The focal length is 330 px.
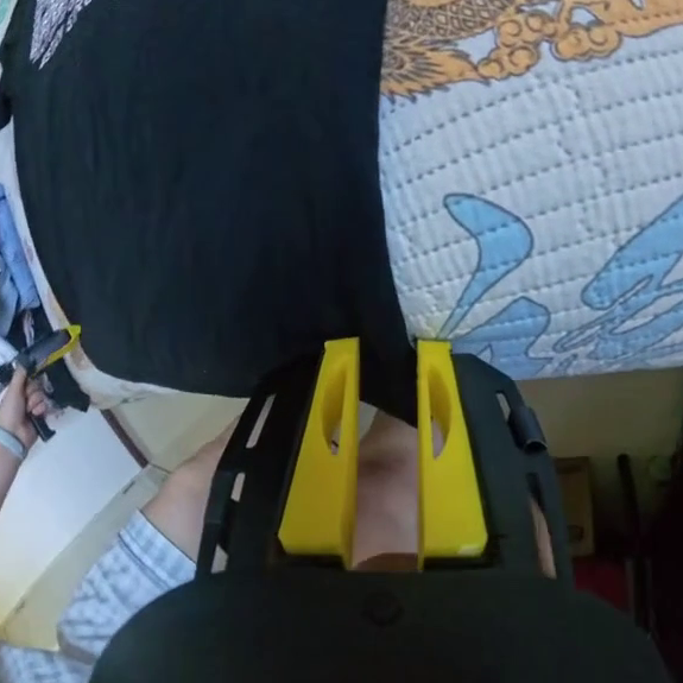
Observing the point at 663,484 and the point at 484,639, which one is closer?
the point at 484,639

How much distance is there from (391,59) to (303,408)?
0.109 metres

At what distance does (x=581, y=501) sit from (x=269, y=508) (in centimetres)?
69.5

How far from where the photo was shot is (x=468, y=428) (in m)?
0.079

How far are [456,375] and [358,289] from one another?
0.055 meters

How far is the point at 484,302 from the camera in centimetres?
10.8

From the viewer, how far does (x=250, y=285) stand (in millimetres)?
155

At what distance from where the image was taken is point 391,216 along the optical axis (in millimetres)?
109

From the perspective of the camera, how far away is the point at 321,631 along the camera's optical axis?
40 millimetres

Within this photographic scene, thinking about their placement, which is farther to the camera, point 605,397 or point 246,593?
point 605,397

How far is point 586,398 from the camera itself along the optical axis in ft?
1.723

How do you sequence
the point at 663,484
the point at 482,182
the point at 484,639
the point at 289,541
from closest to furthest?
the point at 484,639 < the point at 289,541 < the point at 482,182 < the point at 663,484

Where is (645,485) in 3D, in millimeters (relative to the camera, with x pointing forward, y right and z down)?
(516, 696, 338)

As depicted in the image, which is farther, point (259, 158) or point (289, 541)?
point (259, 158)

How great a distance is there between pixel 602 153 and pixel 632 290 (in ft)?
0.149

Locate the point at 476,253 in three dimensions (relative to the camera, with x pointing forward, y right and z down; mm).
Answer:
(100, 43, -29)

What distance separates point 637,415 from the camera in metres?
0.481

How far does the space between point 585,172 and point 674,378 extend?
663 mm

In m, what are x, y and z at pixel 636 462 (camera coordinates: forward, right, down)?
(0.514, 0.640, 0.269)

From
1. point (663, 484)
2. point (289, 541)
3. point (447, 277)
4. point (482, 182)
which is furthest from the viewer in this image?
point (663, 484)

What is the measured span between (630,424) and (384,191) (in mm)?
721

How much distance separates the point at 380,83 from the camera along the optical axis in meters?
0.088

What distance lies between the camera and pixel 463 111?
0.080 metres
